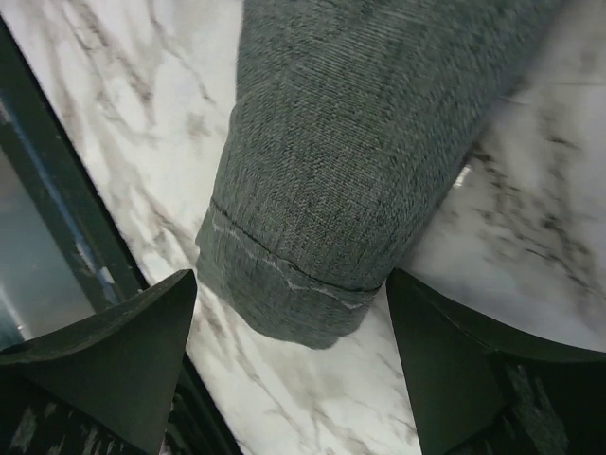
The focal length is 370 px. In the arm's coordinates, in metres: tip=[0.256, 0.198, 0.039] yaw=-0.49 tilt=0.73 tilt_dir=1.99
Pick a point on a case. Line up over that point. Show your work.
Case: at (350, 142)
Going straight down, the gripper lands at: (290, 278)
Error right in the image ≈ 0.024 m
Error up in the image ≈ 0.057 m
Image right, in the arm's axes = (cos(yaw), sin(yaw)) = (cos(-0.49), sin(-0.49)) = (0.882, -0.471)
Image up, in the arm's axes = (-sin(yaw), cos(yaw)) = (0.471, 0.882)
Move = error right · image right + error up · image up = 0.024 · (0.882, -0.471) + 0.057 · (0.471, 0.882) = (0.048, 0.039) m
New position = tip + move = (0.256, 0.198) + (0.048, 0.039) = (0.304, 0.237) m
Distance to move = √(0.048² + 0.039²) = 0.062 m
Lined up before moving (within 0.02 m)? 0.062 ≥ 0.02, so no
